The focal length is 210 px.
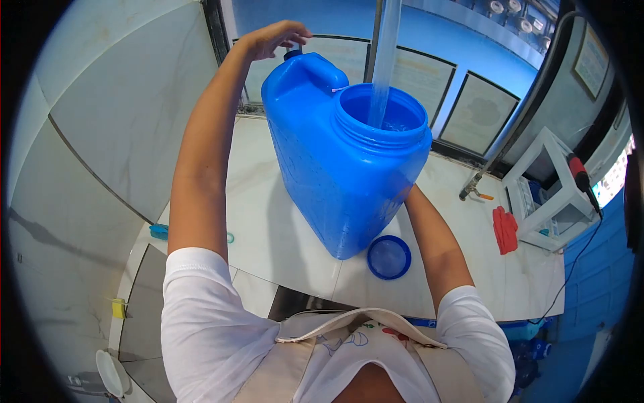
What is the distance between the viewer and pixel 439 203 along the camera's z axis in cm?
63.8

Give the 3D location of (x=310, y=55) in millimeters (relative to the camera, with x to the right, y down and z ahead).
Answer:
(-28, -256, 298)

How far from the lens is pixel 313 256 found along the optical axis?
557 mm

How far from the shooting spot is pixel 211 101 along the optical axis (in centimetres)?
20.8

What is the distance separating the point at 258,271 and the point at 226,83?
46.3 cm

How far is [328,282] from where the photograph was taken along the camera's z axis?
1.689ft

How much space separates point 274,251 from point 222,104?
427mm

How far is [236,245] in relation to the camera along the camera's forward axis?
1.825 ft

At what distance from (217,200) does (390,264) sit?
1.512 feet

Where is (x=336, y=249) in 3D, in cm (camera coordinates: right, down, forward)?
(2.4, 11.7, 49.3)

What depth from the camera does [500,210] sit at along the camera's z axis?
0.600 meters

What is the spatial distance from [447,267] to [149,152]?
852 mm

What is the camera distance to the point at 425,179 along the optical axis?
679mm

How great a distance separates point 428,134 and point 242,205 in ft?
1.844

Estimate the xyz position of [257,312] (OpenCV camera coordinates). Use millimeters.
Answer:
(-183, 292, 467)

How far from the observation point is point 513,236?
20.87 inches

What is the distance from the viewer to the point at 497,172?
699 millimetres
